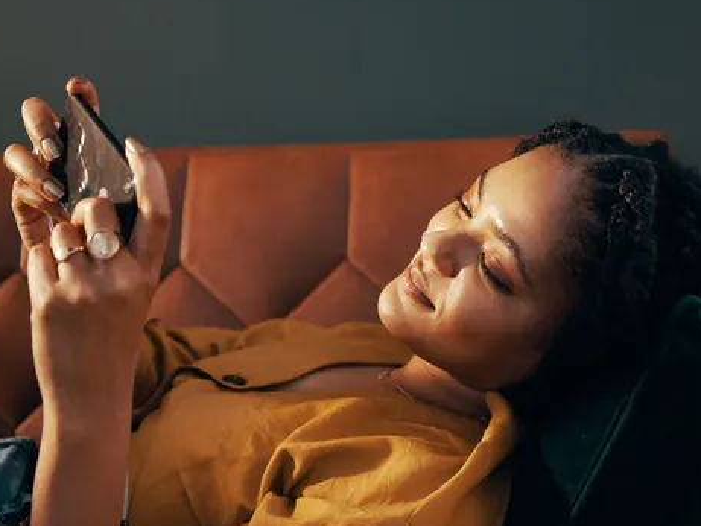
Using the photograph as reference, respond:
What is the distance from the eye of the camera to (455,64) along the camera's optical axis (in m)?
2.09

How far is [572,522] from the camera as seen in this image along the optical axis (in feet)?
3.76

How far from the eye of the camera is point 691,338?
1.17 m

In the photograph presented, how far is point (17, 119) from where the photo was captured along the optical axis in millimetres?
2159

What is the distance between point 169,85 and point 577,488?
1.19m

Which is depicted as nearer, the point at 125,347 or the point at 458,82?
the point at 125,347

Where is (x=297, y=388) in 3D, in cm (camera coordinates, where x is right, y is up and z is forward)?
(-6, -14, 142)

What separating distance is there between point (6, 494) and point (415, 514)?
0.44m

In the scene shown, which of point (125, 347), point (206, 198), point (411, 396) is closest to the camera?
point (125, 347)

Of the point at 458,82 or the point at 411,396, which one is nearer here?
the point at 411,396

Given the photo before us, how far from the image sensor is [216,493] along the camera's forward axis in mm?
1254

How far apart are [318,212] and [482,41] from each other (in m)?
0.48

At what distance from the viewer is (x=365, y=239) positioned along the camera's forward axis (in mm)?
1779

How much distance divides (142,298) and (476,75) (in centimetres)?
123

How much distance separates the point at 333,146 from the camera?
1.85 metres

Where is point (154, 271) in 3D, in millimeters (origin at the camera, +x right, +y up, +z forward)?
(-147, -7, 966)

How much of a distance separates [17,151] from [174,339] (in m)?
0.47

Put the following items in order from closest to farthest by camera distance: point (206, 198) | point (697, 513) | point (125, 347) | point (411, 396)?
point (125, 347)
point (697, 513)
point (411, 396)
point (206, 198)

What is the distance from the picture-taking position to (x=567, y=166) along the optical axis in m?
1.24

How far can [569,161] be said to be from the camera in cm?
125

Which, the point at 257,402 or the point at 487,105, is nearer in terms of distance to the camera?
the point at 257,402

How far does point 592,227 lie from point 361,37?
0.97 m

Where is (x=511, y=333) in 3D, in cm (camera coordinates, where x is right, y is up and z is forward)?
(15, -7, 122)
